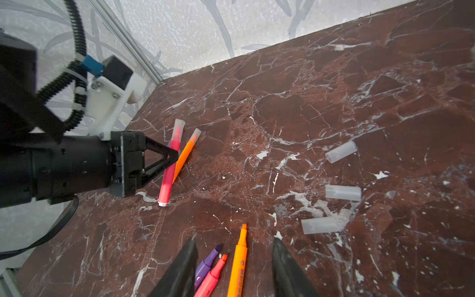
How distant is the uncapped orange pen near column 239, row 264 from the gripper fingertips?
The uncapped orange pen near column 239, row 264 is 13.1 cm away.
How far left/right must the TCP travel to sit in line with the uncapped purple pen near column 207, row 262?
Maybe 3.3 cm to the left.
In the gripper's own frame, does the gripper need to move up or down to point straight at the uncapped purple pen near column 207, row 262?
In the tool frame, pointing straight at the uncapped purple pen near column 207, row 262 requires the gripper to move down.
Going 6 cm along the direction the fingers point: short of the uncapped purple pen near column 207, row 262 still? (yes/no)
yes
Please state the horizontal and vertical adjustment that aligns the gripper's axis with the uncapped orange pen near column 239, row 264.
You'd move 0.8 cm to the right and 11.7 cm down.
